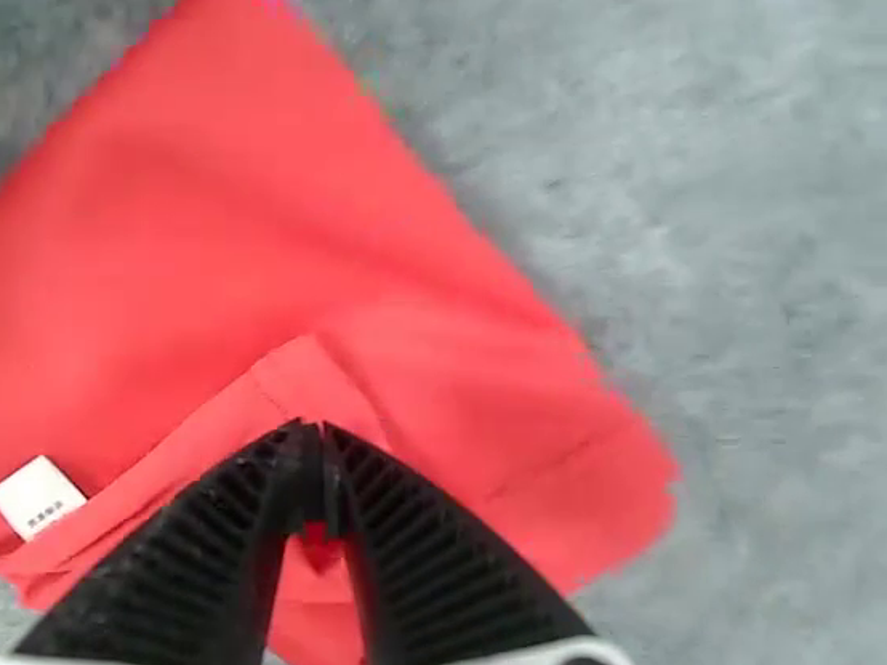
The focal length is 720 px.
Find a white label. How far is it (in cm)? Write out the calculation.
Pixel: (32, 497)
Edges: (18, 470), (53, 520)
Size in pixels = √((53 − 18)² + (520 − 470)²) = 61 px
Physical size ≈ 1.6 cm
Distance from the camera = focal length × physical size ÷ size in pixels = 720 × 1.6 ÷ 61 = 18.9 cm
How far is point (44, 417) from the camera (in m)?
0.188
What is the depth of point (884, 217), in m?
0.197
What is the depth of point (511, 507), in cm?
20.4
